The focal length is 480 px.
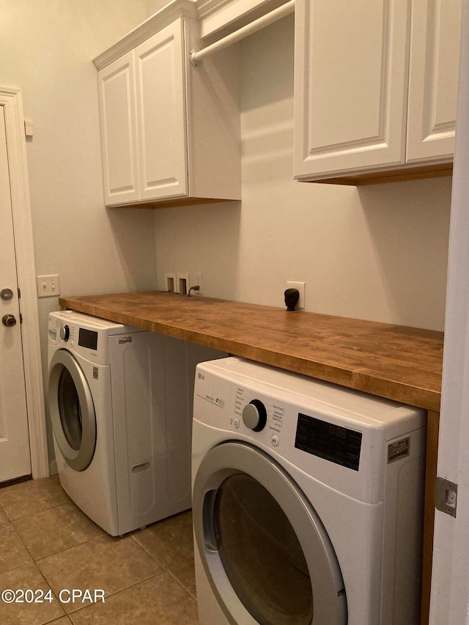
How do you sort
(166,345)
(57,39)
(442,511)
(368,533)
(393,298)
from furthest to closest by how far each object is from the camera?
(57,39) > (166,345) > (393,298) > (368,533) > (442,511)

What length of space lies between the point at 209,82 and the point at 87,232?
1.11 metres

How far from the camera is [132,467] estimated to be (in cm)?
213

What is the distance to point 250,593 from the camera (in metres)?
1.35

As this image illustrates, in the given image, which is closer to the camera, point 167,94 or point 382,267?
point 382,267

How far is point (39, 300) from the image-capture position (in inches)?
104

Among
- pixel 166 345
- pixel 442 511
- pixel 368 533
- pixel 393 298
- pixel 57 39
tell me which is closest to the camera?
pixel 442 511

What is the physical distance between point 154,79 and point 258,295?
115cm

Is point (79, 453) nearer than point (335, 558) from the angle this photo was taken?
No

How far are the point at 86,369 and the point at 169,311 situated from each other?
1.46 ft

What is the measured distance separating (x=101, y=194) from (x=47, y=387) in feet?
3.78

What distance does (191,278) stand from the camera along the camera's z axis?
2.78 m

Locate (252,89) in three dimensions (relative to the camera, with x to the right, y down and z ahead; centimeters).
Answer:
(8, -106, 228)

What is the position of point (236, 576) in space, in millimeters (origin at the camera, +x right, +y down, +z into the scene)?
(5, 754, 1379)

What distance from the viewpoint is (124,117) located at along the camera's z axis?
101 inches

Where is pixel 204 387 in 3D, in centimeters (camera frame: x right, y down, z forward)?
(-9, 21, 135)

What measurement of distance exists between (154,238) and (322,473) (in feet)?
7.65

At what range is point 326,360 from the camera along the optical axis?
1.22 metres

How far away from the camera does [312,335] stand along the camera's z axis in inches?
62.4

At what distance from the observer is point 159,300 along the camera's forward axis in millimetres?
2553

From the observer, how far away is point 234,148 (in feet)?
7.72

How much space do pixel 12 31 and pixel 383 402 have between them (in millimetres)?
2584

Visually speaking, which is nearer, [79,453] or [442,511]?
[442,511]
